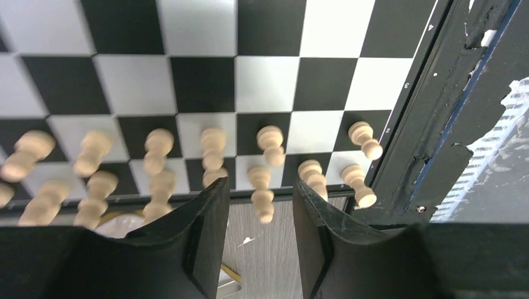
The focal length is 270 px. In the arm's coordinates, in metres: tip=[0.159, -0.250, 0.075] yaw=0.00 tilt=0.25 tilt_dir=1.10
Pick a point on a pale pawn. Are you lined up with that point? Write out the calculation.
Pale pawn: pixel (160, 138)
Where the gripper would land: (252, 140)
Offset right in the image ~ -0.056 m
Offset up in the image ~ 0.011 m
Image right, in the arm's axes = (cos(yaw), sin(yaw)) = (cos(0.00), sin(0.00)) = (1.000, 0.000)
Image up, in the arm's axes = (-sin(yaw), cos(yaw)) = (0.000, 1.000)
Move = offset right * image right + offset up * image up = -0.056 * (1.000, 0.000) + 0.011 * (0.000, 1.000) = (-0.056, 0.011) m
Target = tip + move = (0.159, -0.250) + (-0.056, 0.011) = (0.103, -0.239) m
Distance to move = sqrt((-0.056)**2 + 0.011**2) = 0.057 m
Lined up (within 0.02 m)? 0.057 >= 0.02, so no
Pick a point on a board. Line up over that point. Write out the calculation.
Board: pixel (127, 68)
Where the gripper would land: (252, 140)
Offset right in the image ~ -0.065 m
Offset up in the image ~ 0.053 m
Image right, in the arm's axes = (cos(yaw), sin(yaw)) = (cos(0.00), sin(0.00)) = (1.000, 0.000)
Image up, in the arm's axes = (-sin(yaw), cos(yaw)) = (0.000, 1.000)
Move = offset right * image right + offset up * image up = -0.065 * (1.000, 0.000) + 0.053 * (0.000, 1.000) = (-0.065, 0.053) m
Target = tip + move = (0.159, -0.250) + (-0.065, 0.053) = (0.094, -0.197) m
Distance to move = sqrt((-0.065)**2 + 0.053**2) = 0.084 m
Lined up already (within 0.02 m)? 0.084 >= 0.02, so no
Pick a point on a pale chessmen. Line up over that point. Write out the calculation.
Pale chessmen: pixel (35, 143)
Where the gripper would land: (252, 140)
Offset right in the image ~ -0.126 m
Offset up in the image ~ 0.014 m
Image right, in the arm's axes = (cos(yaw), sin(yaw)) = (cos(0.00), sin(0.00)) = (1.000, 0.000)
Image up, in the arm's axes = (-sin(yaw), cos(yaw)) = (0.000, 1.000)
Move = offset right * image right + offset up * image up = -0.126 * (1.000, 0.000) + 0.014 * (0.000, 1.000) = (-0.126, 0.014) m
Target = tip + move = (0.159, -0.250) + (-0.126, 0.014) = (0.033, -0.236) m
Distance to move = sqrt((-0.126)**2 + 0.014**2) = 0.127 m
Lined up already (within 0.02 m)? 0.127 >= 0.02, so no
